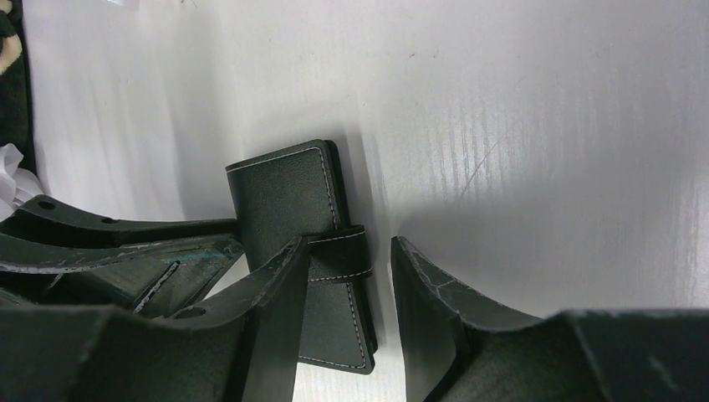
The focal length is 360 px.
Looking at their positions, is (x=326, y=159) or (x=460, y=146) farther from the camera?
(x=326, y=159)

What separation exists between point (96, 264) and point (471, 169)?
0.179m

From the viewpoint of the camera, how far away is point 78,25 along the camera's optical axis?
0.334 m

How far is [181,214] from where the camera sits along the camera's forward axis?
0.272 meters

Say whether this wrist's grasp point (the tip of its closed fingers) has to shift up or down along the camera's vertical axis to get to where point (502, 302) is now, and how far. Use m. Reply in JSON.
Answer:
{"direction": "down", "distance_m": 0.019}

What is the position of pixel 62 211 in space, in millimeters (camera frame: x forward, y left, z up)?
(203, 164, -5)

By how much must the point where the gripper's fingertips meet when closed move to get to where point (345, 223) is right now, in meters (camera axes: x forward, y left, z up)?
(0.011, 0.001, 0.008)

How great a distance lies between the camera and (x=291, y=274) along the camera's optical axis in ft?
0.331

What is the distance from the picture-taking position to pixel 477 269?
13.3 centimetres

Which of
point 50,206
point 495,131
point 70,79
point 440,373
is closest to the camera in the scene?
point 440,373

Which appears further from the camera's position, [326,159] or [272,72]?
[272,72]

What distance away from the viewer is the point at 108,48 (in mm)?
301

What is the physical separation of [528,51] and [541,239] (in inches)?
2.33

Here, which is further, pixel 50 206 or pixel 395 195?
pixel 50 206

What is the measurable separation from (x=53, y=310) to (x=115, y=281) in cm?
18.0

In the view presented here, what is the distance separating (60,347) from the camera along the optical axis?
32mm

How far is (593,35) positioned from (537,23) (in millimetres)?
16

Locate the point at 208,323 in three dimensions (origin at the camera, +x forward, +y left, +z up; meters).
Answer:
(0.061, 0.024, -0.020)

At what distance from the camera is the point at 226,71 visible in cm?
20.7

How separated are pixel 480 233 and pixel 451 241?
12mm

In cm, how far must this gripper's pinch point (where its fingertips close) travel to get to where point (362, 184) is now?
2.7

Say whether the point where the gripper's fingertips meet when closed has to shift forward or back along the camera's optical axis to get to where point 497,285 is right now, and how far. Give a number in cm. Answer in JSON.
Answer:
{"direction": "back", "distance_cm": 2.0}

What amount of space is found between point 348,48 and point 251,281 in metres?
0.106

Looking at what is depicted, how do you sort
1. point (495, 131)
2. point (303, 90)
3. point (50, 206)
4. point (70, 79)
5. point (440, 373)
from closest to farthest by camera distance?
1. point (440, 373)
2. point (495, 131)
3. point (303, 90)
4. point (50, 206)
5. point (70, 79)

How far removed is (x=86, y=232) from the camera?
0.647ft

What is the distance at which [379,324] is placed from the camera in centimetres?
16.9

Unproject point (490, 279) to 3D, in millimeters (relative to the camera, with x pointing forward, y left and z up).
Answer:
(131, -50, -28)
